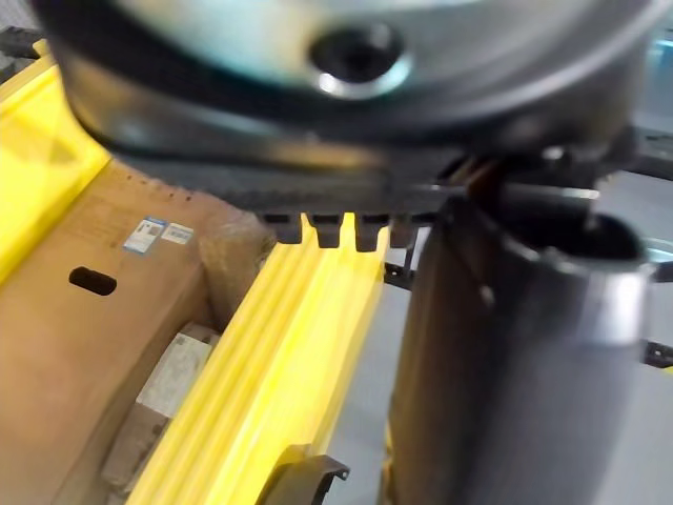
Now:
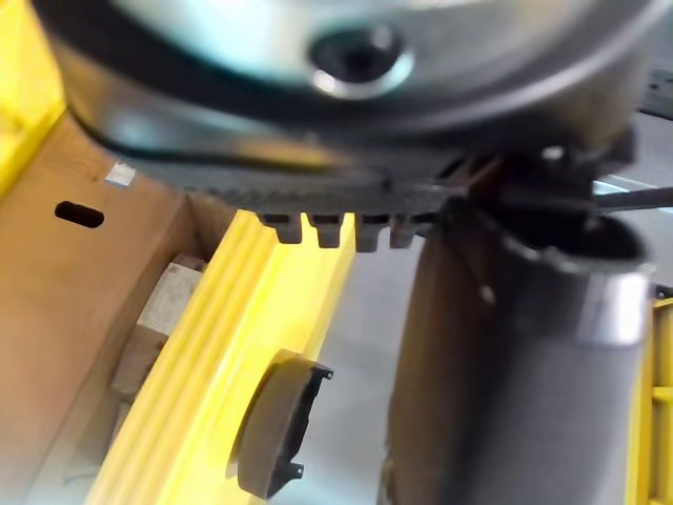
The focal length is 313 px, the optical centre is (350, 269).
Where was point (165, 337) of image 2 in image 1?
[164, 418]
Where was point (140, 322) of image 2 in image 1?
[139, 400]
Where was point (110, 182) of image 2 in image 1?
[128, 248]
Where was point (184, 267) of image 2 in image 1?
[191, 338]
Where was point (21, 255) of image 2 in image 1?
[28, 322]
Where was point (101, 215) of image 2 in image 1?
[114, 282]
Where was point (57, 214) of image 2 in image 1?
[71, 280]
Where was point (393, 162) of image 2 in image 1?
on the gripper
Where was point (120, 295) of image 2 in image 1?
[121, 369]
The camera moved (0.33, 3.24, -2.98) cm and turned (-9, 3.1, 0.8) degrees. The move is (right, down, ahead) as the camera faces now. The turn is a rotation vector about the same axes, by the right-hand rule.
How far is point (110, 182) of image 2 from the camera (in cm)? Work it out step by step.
In image 1: (128, 248)
Lens distortion: small
Corrected for the turn = (128, 248) rotated by (9, -3.1, -0.8) degrees = (95, 199)
Disparity in y = 199 - 182 = 17 px
Pixels from centre = 199 - 269 = -70 px
Depth = (focal length · move down - pixels from centre · move ahead) / disparity = (313 · 3.24 - (-70) · (-2.98)) / 17 = (1014.12 - 208.6) / 17 = 805.52 / 17 = 47.4 cm
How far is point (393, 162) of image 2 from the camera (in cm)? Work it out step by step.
In image 1: it moves with the camera, so can't triangulate
Depth ≈ 5.0 cm
